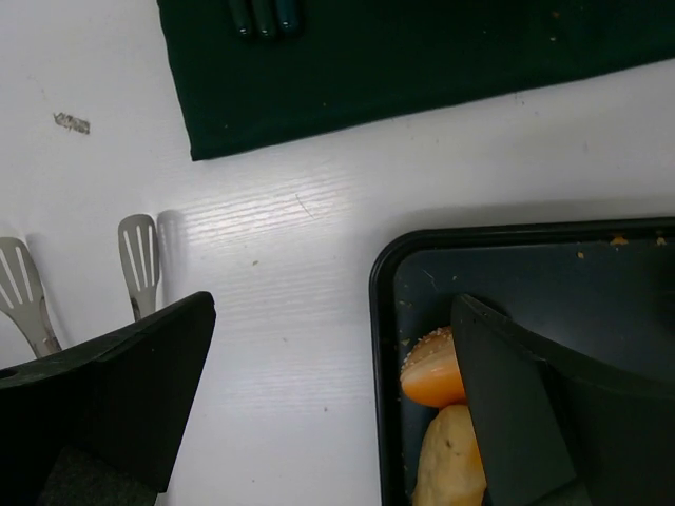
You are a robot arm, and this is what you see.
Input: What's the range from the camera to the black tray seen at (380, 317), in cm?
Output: I'd say 27.8 cm.
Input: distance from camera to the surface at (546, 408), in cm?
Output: It's roughly 7.8 cm from the lens.
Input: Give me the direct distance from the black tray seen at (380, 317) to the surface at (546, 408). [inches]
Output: Around 7.9 in, point to point.
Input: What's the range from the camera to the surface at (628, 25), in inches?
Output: Its depth is about 9.5 in.
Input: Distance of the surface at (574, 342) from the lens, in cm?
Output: It's about 27.3 cm away.
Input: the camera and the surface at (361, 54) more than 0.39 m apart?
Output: nope
